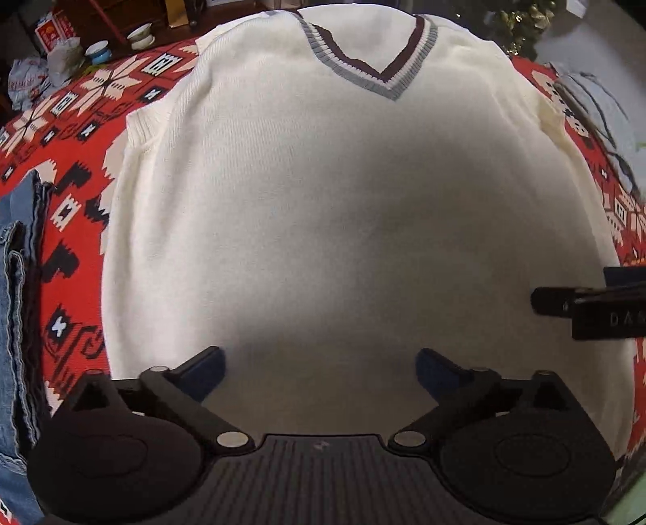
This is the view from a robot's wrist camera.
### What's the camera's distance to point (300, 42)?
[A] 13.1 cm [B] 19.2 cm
B

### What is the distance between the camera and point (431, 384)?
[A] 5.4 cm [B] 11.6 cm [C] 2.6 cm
B

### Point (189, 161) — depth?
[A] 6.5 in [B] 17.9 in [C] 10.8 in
A

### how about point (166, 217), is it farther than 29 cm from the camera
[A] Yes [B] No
B

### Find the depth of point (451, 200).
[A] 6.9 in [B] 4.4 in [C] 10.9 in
A

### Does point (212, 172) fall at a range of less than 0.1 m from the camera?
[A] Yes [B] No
B

